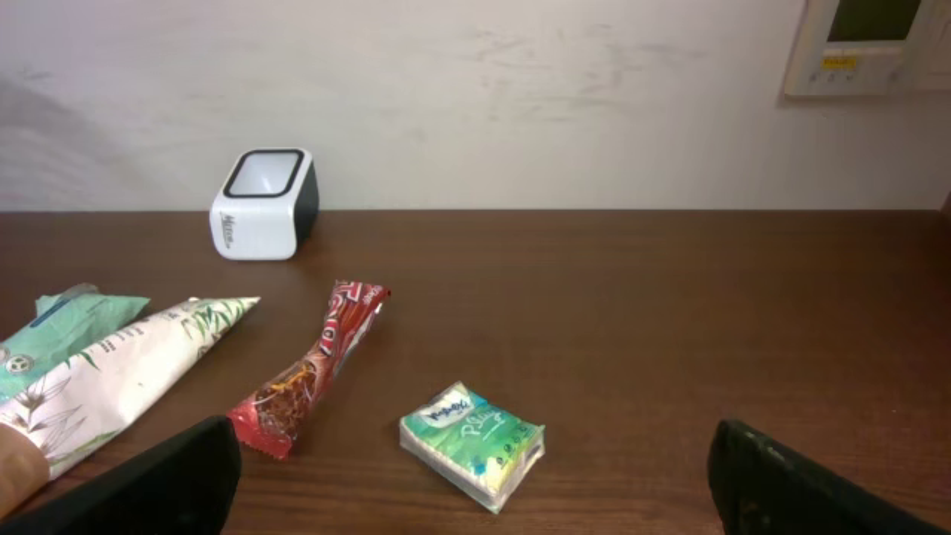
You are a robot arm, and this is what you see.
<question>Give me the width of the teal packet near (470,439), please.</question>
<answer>0.049 meters</answer>
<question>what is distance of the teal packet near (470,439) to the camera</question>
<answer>0.274 meters</answer>
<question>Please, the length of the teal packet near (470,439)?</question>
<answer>0.071 meters</answer>
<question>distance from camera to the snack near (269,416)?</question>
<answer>0.304 meters</answer>
